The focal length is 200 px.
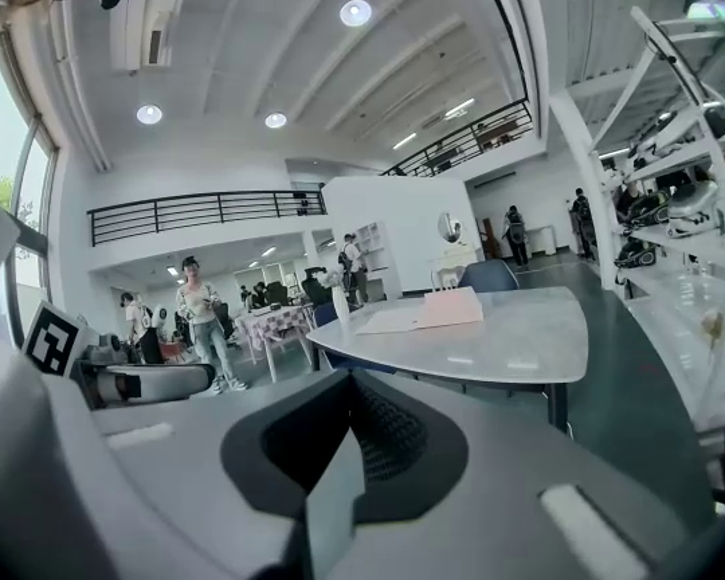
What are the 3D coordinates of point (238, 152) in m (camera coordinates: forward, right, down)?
(4.335, -3.462, -3.792)

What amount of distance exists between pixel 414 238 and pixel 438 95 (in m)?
5.79

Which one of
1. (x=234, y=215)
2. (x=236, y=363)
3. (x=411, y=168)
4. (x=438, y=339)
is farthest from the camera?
(x=411, y=168)

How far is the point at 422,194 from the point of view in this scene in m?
3.80

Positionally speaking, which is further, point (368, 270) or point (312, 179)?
point (312, 179)

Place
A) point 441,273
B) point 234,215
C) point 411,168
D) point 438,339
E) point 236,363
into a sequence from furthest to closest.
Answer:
1. point 411,168
2. point 234,215
3. point 441,273
4. point 236,363
5. point 438,339

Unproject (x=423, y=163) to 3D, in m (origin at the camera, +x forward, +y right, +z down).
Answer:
(5.155, 1.824, -3.676)

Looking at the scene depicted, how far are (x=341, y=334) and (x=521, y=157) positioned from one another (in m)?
5.21

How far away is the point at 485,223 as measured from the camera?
444.5 cm

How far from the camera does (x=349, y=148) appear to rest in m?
6.68

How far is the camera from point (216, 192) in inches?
156.40

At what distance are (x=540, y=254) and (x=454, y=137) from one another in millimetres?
5199

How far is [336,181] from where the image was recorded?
529.9cm

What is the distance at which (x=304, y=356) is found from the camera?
268.2 centimetres

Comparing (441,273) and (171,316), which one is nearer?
(441,273)

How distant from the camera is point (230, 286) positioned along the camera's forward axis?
706.4 centimetres

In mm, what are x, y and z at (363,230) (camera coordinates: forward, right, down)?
(4951, 22, -1505)

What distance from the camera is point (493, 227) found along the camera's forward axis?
4.70 meters

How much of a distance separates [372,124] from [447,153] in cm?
356.9

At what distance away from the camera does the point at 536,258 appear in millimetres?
4223

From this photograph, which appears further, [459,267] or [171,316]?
[171,316]

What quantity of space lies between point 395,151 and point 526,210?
627.1 centimetres

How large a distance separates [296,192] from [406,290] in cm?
423.3
